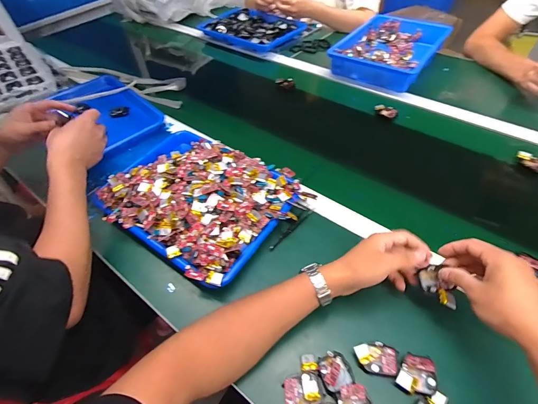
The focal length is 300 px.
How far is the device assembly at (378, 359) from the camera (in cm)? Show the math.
Edges: (354, 353), (398, 353)
Actual size across the line of sight: about 5.7 cm
Size in pixels = 398 - 354 = 44 px
Distance = focal length * actual size / size in pixels = 300 * 5.7 / 44 = 38.9 cm
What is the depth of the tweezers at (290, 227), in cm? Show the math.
Edges: (269, 250), (310, 209)
Actual size across the line of sight: about 10.2 cm
Size in pixels = sqrt((310 - 269)^2 + (250 - 209)^2) = 58 px
Distance = focal length * actual size / size in pixels = 300 * 10.2 / 58 = 52.8 cm
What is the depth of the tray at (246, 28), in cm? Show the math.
Edges: (198, 28), (306, 25)
Actual size across the line of sight: about 38.5 cm
Size in pixels = sqrt((306 - 198)^2 + (28 - 25)^2) = 108 px
Distance = focal length * actual size / size in pixels = 300 * 38.5 / 108 = 106.9 cm
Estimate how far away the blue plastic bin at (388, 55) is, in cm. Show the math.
Edges: (331, 71), (451, 27)
Actual size across the line of sight: about 38.6 cm
Size in pixels = sqrt((451 - 331)^2 + (71 - 27)^2) = 128 px
Distance = focal length * actual size / size in pixels = 300 * 38.6 / 128 = 90.5 cm
